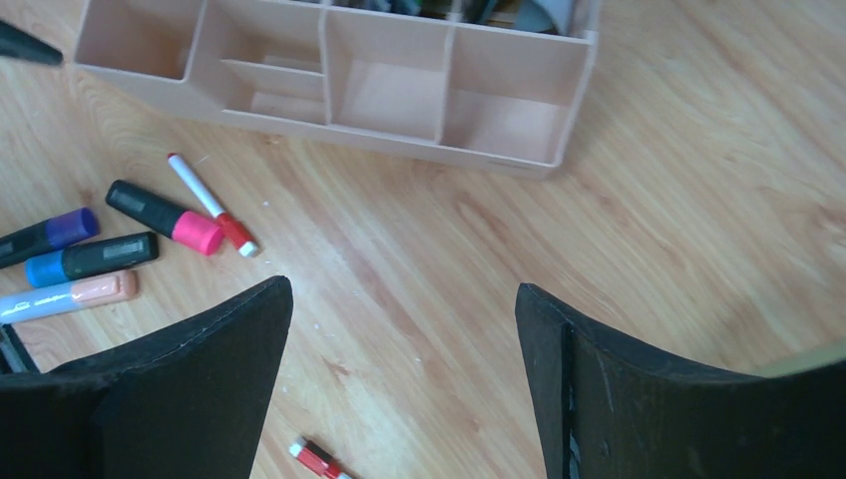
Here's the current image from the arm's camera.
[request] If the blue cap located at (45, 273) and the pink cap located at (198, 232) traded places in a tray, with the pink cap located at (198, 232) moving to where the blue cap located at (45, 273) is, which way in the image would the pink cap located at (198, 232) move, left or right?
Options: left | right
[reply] left
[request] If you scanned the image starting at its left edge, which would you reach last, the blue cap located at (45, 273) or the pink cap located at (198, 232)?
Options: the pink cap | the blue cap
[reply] the pink cap
